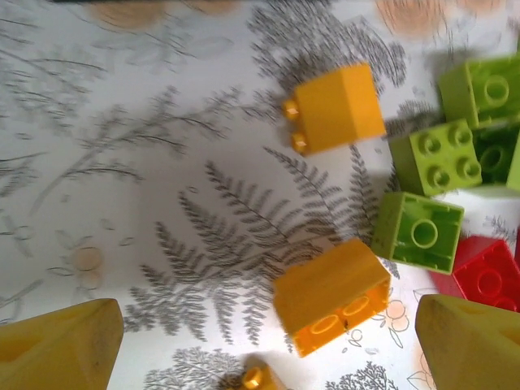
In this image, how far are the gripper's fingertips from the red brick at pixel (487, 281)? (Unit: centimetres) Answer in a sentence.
I'd put it at 12.0 centimeters.
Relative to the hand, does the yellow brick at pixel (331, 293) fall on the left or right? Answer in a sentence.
It's right for the yellow brick at pixel (331, 293).
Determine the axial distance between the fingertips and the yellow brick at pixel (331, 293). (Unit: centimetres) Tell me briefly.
2.7 centimeters more.
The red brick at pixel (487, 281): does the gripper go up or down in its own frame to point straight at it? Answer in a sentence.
Shift down.
